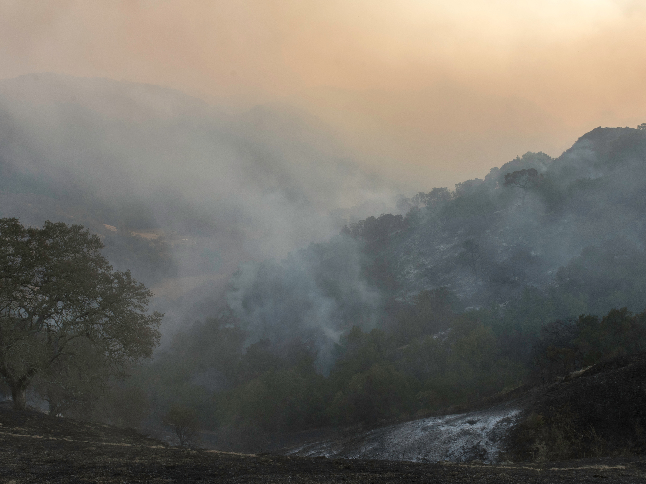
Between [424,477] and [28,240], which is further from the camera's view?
[28,240]

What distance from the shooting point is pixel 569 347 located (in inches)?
2275

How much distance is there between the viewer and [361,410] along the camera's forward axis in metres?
74.8

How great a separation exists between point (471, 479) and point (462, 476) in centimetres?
77

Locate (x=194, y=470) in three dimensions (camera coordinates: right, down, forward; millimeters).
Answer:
(-4408, 7945, 14977)

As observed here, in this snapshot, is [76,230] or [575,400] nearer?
[575,400]

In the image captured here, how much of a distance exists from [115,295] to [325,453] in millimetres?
23127

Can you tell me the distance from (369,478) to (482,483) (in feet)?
12.2

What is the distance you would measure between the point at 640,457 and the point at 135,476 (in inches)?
824

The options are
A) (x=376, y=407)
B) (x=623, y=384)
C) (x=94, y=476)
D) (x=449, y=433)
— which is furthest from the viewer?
(x=376, y=407)

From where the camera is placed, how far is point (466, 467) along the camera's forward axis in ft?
56.6

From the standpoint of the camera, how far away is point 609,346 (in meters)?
56.6

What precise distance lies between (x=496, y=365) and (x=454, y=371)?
733cm

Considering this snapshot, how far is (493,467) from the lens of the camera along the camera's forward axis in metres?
18.2

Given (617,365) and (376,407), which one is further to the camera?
(376,407)

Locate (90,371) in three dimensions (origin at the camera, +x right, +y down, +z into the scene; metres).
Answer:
(-19.10, 10.77, 35.87)

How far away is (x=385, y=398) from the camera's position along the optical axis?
74152 mm

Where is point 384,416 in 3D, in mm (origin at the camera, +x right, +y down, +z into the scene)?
(11110, 30447, 72941)

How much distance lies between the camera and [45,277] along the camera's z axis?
104 ft

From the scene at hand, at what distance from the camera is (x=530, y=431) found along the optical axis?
1057 inches

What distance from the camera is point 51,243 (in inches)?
1283

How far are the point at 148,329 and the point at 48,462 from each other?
1880 cm

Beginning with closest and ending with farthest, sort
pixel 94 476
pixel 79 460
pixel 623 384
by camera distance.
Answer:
pixel 94 476 < pixel 79 460 < pixel 623 384
